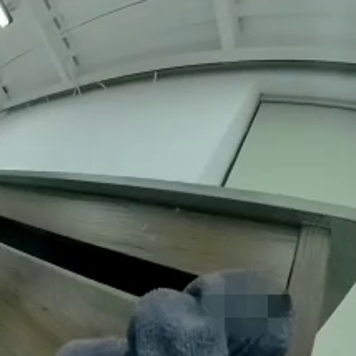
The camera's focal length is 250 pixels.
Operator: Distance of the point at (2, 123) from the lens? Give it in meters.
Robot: 3.237 m.
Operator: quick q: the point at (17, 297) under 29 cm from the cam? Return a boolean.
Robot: True
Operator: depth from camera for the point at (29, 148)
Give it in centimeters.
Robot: 200.2 cm.
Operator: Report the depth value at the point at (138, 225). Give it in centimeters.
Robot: 17.5 cm.
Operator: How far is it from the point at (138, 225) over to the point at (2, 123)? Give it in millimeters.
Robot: 4012 mm.
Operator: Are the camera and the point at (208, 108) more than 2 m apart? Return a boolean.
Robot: False
